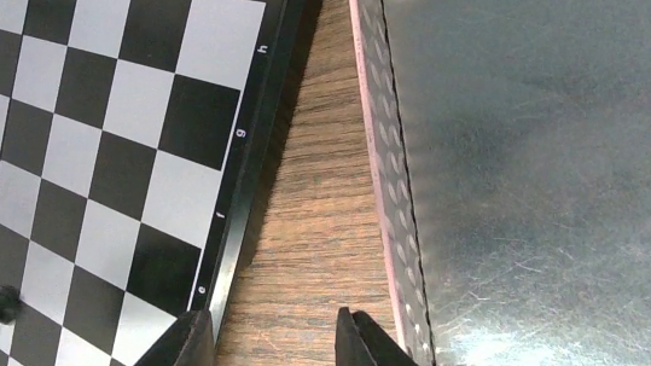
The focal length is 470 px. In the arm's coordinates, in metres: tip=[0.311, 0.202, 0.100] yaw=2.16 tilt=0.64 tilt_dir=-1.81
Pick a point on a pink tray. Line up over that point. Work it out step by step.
Pink tray: pixel (510, 123)
Where the gripper would land: (378, 269)
Error right in the image ≈ 0.043 m
Error up in the image ≈ 0.050 m
Image right, in the arm's axes = (cos(yaw), sin(yaw)) = (cos(2.16), sin(2.16)) = (-0.556, 0.831)
Image up, in the arm's axes = (-sin(yaw), cos(yaw)) = (-0.831, -0.556)
Move = error right × image right + error up × image up = 0.043 × (-0.556, 0.831) + 0.050 × (-0.831, -0.556) = (-0.065, 0.008) m
Goal = tip + move = (0.311, 0.202) + (-0.065, 0.008) = (0.246, 0.210) m
Length of the move = √((-0.065)² + 0.008²) = 0.065 m
Lined up before moving (within 0.02 m)? 0.065 ≥ 0.02, so no
